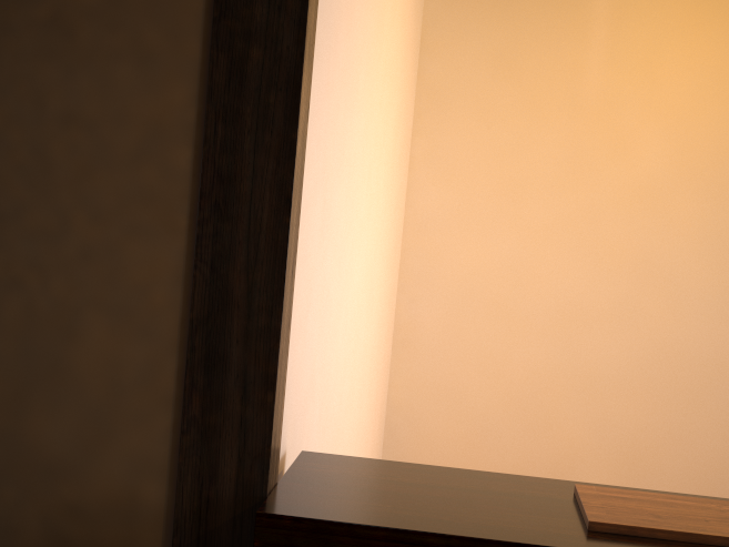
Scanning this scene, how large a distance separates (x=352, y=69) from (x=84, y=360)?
123 centimetres

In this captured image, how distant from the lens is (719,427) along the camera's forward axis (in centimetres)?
529

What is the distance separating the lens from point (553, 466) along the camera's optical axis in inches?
213

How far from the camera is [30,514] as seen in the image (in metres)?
2.00

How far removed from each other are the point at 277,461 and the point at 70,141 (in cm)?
76

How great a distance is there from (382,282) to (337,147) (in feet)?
6.00

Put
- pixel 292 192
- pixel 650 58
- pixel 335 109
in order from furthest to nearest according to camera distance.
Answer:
1. pixel 650 58
2. pixel 335 109
3. pixel 292 192

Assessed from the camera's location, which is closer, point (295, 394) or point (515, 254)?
point (295, 394)

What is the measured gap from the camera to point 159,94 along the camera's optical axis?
1923mm

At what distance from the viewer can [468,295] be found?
213 inches

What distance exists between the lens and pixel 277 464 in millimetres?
2016

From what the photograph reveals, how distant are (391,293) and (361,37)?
2.27 meters

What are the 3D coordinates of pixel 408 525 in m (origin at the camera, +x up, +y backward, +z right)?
(-0.47, -1.82, 0.08)

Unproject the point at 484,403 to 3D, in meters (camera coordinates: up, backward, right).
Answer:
(-0.72, -5.42, 0.66)

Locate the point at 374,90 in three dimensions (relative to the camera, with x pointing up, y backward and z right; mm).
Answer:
(631, -3397, 35)

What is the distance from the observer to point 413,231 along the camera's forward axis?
5414 mm

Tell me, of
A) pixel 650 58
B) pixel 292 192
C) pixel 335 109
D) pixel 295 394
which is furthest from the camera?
pixel 650 58

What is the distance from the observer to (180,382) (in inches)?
76.8

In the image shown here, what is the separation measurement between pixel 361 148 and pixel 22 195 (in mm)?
1407

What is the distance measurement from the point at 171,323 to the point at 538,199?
145 inches

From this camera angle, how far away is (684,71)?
5206 mm

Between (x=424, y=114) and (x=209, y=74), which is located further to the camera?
(x=424, y=114)

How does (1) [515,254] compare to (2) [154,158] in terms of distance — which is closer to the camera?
(2) [154,158]
